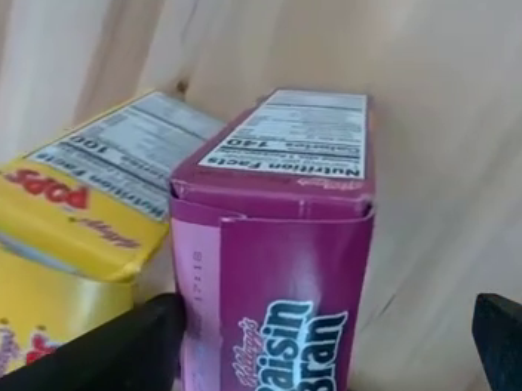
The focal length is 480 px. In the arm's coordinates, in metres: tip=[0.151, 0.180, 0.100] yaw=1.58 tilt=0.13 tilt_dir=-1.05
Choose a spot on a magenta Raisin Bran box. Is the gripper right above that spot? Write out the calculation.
Magenta Raisin Bran box: pixel (281, 273)
Going straight down, the gripper lands at: (335, 317)
Offset right in the image ~ -0.012 m
Offset up in the image ~ 0.012 m
Image right, in the arm's axes = (cos(yaw), sin(yaw)) = (cos(1.58), sin(1.58)) = (-0.009, 1.000)
Image up, in the arm's axes = (-sin(yaw), cos(yaw)) = (-1.000, -0.009)
Move = offset right * image right + offset up * image up = -0.012 * (-0.009, 1.000) + 0.012 * (-1.000, -0.009) = (-0.012, -0.012) m
Goal = tip + move = (0.151, 0.180) + (-0.012, -0.012) = (0.139, 0.168) m
Length of the move = sqrt((-0.012)**2 + (-0.012)**2) = 0.017 m
Lined up (within 0.02 m)? 0.017 < 0.02, so yes
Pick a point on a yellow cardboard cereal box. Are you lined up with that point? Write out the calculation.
Yellow cardboard cereal box: pixel (49, 283)
Going straight down, the gripper lands at: (335, 317)
Offset right in the image ~ -0.061 m
Offset up in the image ~ 0.012 m
Image right, in the arm's axes = (cos(yaw), sin(yaw)) = (cos(1.58), sin(1.58)) = (-0.009, 1.000)
Image up, in the arm's axes = (-sin(yaw), cos(yaw)) = (-1.000, -0.009)
Move = offset right * image right + offset up * image up = -0.061 * (-0.009, 1.000) + 0.012 * (-1.000, -0.009) = (-0.011, -0.061) m
Goal = tip + move = (0.151, 0.180) + (-0.011, -0.061) = (0.140, 0.119) m
Length of the move = sqrt((-0.011)**2 + (-0.061)**2) = 0.062 m
Lined up (within 0.02 m)? 0.062 >= 0.02, so no
